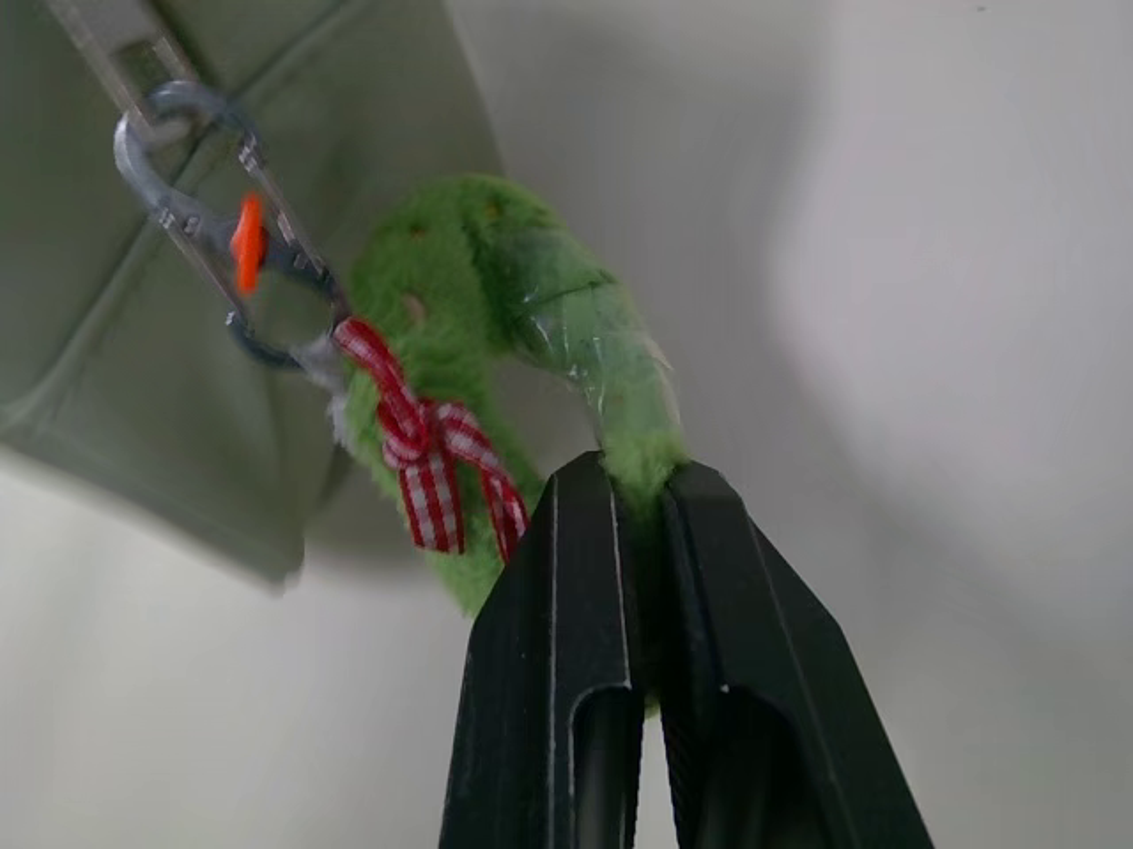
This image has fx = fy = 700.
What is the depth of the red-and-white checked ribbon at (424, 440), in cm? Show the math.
True size ≈ 1.3 cm
Edge pixels: (384, 456), (475, 421)
Size in the image = sqrt((475 - 384)^2 + (456 - 421)^2) = 97 px
Depth = focal length * true size / size in the image = 700 * 1.3 / 97 = 9.4 cm
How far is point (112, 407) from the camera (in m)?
0.10
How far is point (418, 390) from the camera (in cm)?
9.5
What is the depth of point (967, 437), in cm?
12.2
